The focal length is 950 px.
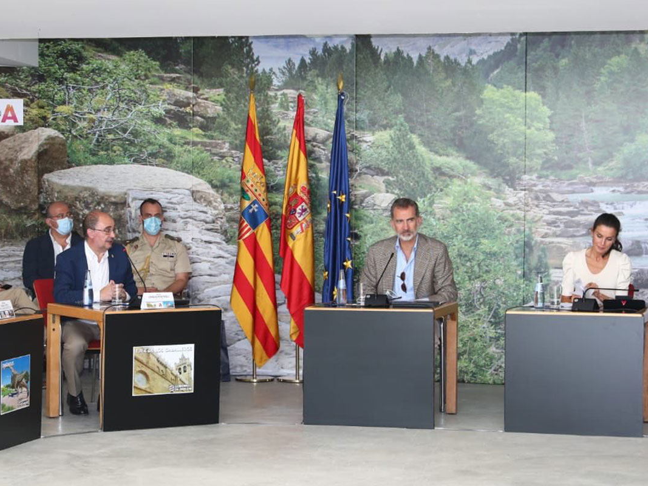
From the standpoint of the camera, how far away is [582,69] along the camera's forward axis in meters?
7.82

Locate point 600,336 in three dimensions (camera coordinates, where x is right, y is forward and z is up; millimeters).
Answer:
(1649, 5628, -560)

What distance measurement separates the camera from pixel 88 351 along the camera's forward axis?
255 inches

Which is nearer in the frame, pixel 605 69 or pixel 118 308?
pixel 118 308

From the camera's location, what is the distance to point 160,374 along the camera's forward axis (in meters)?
5.82

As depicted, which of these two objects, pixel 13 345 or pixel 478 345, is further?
pixel 478 345

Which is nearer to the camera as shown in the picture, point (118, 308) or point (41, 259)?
point (118, 308)

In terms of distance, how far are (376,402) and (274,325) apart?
222 cm

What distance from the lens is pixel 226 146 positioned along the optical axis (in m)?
8.31

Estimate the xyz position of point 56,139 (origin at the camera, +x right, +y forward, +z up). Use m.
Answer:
(-2.39, 8.49, 0.93)

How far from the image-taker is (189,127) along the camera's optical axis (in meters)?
8.35

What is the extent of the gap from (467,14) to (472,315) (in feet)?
8.25

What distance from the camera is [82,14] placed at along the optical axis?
278 inches

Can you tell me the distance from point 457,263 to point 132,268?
270cm

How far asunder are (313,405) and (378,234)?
247 centimetres

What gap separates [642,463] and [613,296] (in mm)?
1571

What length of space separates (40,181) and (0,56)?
1.14 meters

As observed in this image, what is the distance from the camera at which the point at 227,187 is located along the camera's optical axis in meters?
8.34

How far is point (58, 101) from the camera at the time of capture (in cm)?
849

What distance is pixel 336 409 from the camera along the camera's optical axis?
5.94 meters

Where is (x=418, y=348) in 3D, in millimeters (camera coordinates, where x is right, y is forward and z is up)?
(582, 5838, -651)
